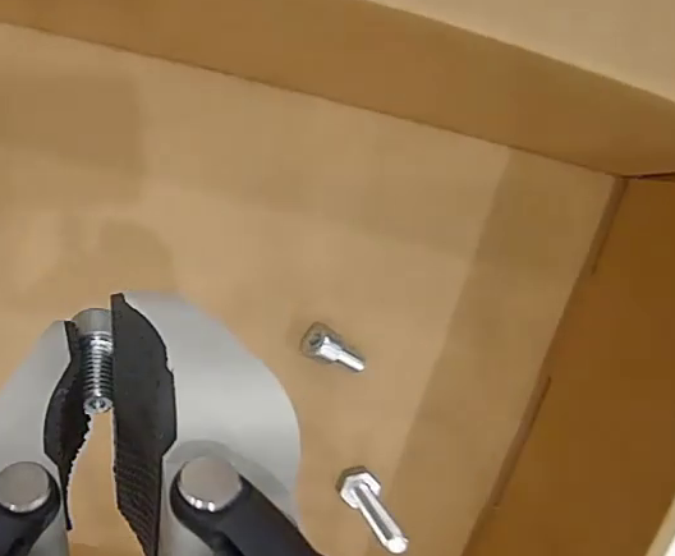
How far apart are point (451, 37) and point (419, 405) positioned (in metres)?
0.134

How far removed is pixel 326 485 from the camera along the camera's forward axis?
23.7 centimetres

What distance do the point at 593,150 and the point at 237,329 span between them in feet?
0.411

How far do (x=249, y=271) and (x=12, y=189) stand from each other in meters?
0.084

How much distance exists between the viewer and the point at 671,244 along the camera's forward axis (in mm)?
219

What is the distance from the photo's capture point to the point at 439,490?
0.251 meters

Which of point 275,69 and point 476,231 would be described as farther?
point 476,231

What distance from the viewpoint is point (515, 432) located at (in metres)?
0.254

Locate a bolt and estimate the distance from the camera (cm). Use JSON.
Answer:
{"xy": [93, 363], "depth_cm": 11.8}

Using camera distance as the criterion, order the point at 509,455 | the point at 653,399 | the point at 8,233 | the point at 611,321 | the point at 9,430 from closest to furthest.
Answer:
the point at 9,430 → the point at 8,233 → the point at 653,399 → the point at 611,321 → the point at 509,455

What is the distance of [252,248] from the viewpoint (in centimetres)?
21.1

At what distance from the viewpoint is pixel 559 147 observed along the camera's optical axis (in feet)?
0.727

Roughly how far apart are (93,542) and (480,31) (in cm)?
20.7

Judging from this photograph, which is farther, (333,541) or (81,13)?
(333,541)

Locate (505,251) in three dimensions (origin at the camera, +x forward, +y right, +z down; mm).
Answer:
(238, 55, -8)

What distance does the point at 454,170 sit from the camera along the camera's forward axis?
22.7 cm

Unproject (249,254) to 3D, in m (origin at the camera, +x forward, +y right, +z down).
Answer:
(0.211, -0.032, -0.007)

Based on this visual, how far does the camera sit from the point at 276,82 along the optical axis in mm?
198
